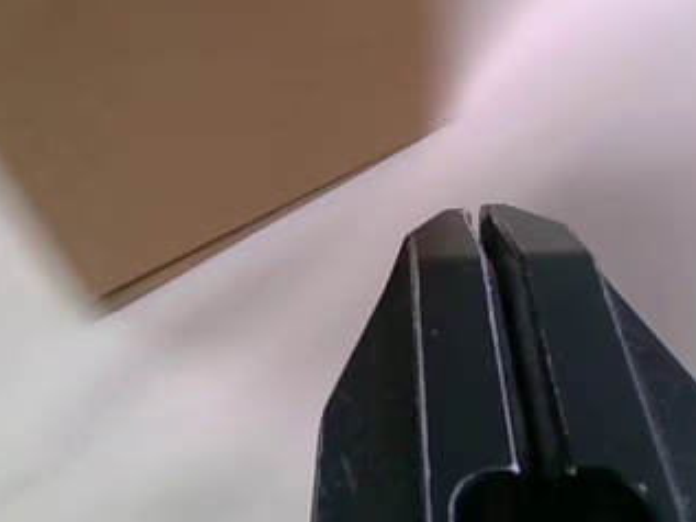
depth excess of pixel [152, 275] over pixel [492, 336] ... 65 millimetres
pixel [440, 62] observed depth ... 136 millimetres
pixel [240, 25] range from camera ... 104 millimetres
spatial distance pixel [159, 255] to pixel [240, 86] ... 33 millimetres
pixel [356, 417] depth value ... 66 millimetres
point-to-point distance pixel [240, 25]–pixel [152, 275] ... 47 millimetres
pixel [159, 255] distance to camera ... 133 millimetres
